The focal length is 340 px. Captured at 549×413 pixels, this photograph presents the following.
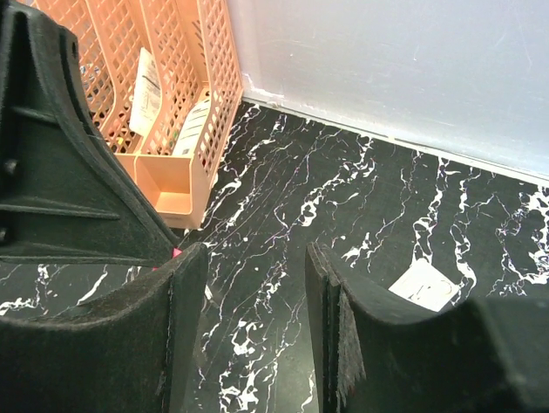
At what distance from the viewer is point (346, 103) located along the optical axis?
0.58 metres

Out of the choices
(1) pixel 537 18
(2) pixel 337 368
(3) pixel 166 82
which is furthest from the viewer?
(3) pixel 166 82

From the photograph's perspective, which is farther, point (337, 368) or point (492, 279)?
point (492, 279)

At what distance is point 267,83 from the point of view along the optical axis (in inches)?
25.10

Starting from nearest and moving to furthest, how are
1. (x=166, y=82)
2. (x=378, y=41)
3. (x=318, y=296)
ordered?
(x=318, y=296), (x=378, y=41), (x=166, y=82)

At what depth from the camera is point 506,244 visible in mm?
442

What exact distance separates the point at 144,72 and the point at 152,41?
0.11m

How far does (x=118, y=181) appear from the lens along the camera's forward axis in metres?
0.16

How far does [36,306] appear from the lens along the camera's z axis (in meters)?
0.46

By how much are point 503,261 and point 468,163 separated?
0.16 metres

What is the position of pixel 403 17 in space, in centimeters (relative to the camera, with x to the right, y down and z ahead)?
(16.6, -24.3, 44.0)

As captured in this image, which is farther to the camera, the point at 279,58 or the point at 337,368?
the point at 279,58

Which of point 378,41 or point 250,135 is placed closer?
point 378,41

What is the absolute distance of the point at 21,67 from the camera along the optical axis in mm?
128

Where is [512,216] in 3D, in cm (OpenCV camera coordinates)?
(32.6, 1.4, 46.3)

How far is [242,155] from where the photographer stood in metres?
0.58

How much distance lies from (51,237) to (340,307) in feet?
0.45

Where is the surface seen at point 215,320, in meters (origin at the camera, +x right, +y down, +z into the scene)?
(-0.074, 0.142, 0.428)

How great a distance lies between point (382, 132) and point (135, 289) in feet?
1.80

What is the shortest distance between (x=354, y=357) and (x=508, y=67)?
495 millimetres

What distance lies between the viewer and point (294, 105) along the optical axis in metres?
0.63

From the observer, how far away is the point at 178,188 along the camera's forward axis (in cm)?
52.9

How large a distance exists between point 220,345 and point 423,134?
43.7 centimetres
